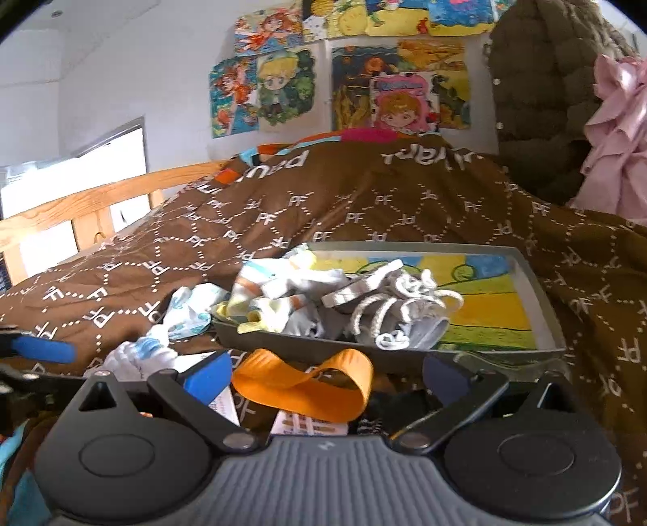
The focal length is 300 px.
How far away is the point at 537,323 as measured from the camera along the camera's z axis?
258 millimetres

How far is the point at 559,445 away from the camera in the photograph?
42 mm

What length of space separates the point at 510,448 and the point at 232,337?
295 millimetres

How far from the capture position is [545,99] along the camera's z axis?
48.5cm

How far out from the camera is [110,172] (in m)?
1.455

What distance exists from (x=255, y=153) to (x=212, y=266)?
0.693 m

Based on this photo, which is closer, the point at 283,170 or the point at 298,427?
the point at 298,427

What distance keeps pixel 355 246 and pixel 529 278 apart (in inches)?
10.88

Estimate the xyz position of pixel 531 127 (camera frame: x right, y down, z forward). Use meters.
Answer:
(0.524, -0.395, 0.563)

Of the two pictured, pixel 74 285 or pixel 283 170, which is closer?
pixel 74 285

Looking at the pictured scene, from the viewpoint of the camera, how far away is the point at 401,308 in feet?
0.789

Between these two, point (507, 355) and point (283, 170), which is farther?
point (283, 170)

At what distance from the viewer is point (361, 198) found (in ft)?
1.894

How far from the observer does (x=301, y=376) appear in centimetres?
20.6

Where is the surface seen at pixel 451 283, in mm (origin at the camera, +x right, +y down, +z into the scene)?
(170, 4, 389)

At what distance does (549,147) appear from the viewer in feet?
1.655

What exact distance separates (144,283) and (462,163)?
627mm

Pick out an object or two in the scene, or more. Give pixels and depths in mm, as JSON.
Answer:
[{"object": "gray tray", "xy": [539, 294], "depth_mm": 275}]
